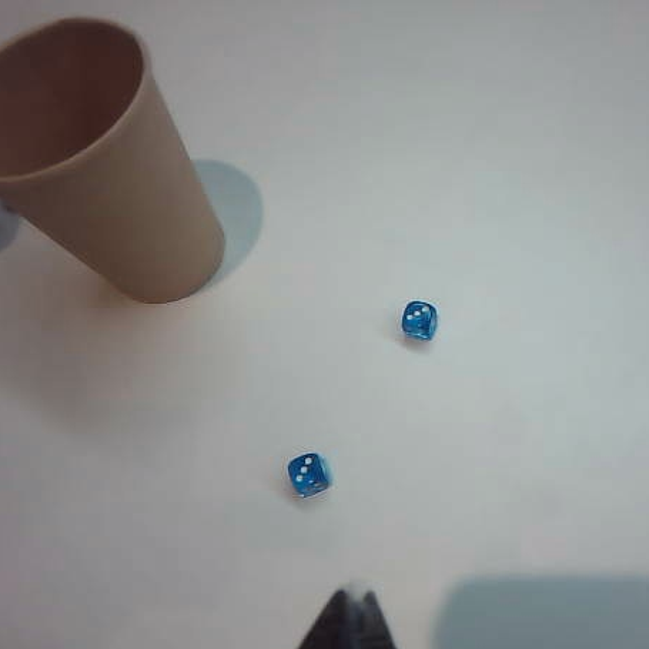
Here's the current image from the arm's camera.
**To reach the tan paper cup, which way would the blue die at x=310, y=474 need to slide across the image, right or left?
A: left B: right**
A

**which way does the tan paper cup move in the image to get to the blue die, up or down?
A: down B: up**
A

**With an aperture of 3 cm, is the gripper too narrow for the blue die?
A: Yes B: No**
B

